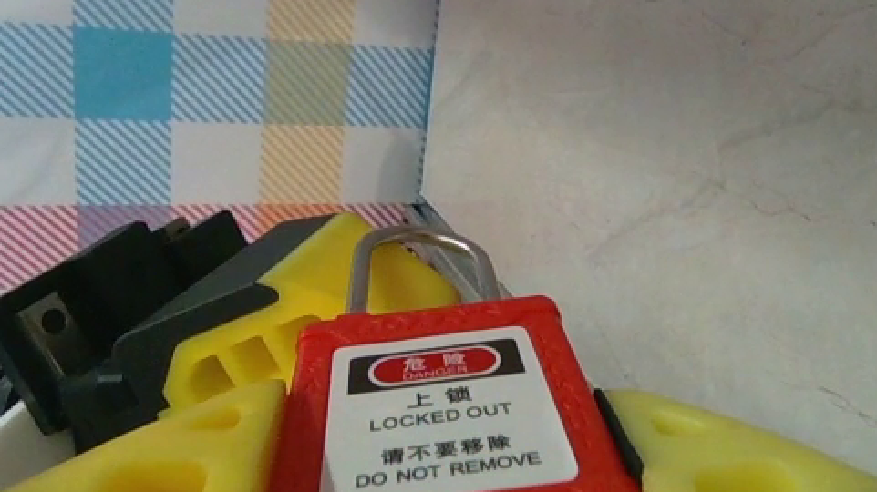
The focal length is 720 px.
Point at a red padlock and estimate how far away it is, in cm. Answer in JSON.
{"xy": [447, 432], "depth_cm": 8.1}
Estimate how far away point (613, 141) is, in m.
0.416
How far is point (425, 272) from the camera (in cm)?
15.8
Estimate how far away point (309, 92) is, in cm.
73.6
